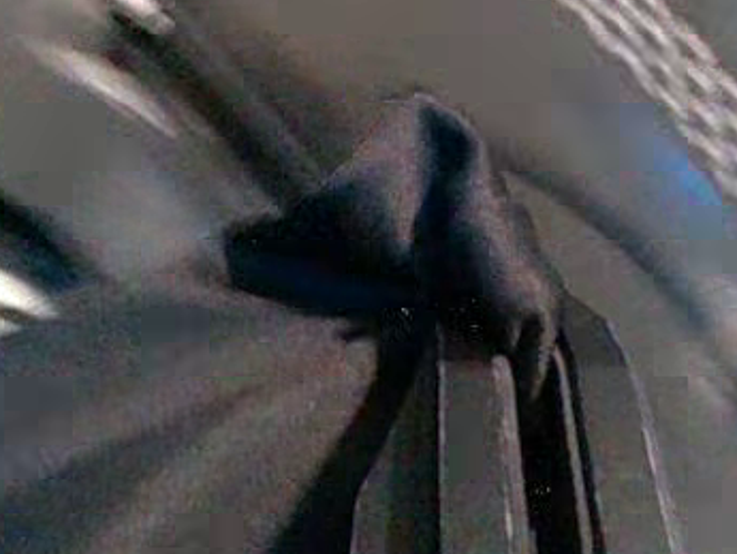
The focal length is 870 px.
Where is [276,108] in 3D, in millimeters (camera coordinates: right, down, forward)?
(-36, -67, 339)

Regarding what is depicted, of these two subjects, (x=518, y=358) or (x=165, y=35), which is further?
(x=165, y=35)

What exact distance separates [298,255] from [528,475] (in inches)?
1.84

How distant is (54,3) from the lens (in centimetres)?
32.9

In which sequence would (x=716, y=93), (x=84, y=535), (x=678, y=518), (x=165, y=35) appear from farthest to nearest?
1. (x=165, y=35)
2. (x=716, y=93)
3. (x=84, y=535)
4. (x=678, y=518)

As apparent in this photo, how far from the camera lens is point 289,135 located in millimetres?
338

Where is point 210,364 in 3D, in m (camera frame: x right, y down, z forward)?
(-0.019, 0.010, 0.107)

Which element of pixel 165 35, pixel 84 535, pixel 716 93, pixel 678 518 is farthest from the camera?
pixel 165 35

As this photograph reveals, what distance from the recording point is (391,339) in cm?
10.3

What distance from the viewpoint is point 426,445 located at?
8.0 cm

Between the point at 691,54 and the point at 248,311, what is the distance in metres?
0.185

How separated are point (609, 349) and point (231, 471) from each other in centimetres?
4.4

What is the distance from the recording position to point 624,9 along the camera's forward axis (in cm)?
24.9

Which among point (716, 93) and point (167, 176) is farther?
point (167, 176)

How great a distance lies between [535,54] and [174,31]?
155mm

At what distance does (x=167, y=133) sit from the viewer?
0.348 m

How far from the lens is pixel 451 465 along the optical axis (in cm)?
7.6

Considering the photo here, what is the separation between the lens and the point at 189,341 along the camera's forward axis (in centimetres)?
11.1

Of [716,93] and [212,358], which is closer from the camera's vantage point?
[212,358]

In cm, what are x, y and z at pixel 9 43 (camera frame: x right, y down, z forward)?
(-13.9, -9.1, 33.6)

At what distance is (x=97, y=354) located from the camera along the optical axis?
0.366ft

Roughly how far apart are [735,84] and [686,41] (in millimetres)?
19
